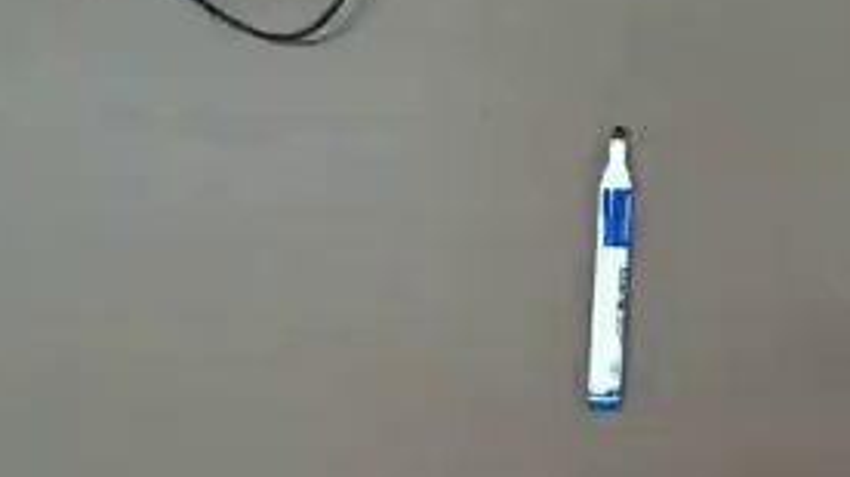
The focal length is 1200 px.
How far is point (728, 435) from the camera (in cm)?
59.5
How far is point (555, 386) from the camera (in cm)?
59.4
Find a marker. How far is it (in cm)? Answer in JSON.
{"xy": [617, 186], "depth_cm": 57.6}
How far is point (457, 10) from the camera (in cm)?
57.3
